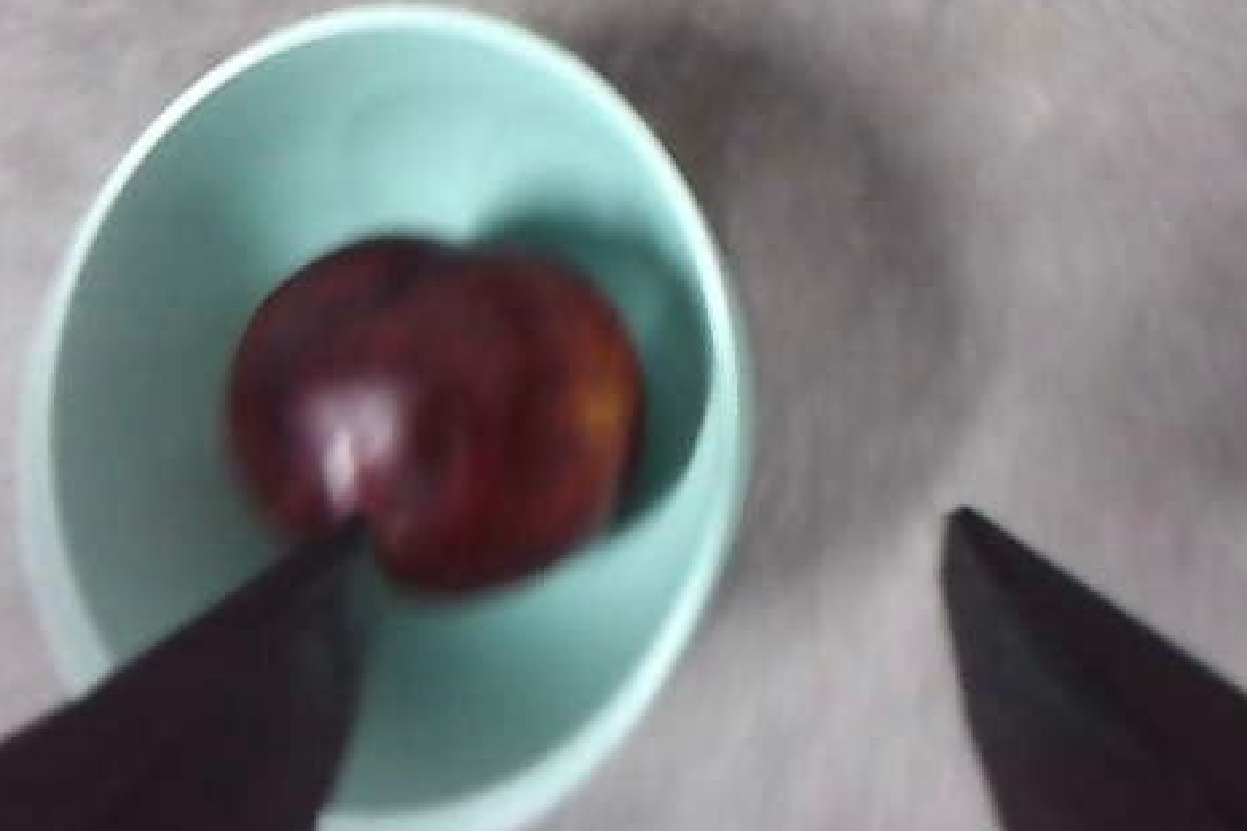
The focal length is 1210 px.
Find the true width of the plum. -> Roughly 2.6 in
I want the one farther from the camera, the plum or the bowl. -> The bowl
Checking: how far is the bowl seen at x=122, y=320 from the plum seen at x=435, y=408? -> Roughly 2.6 in
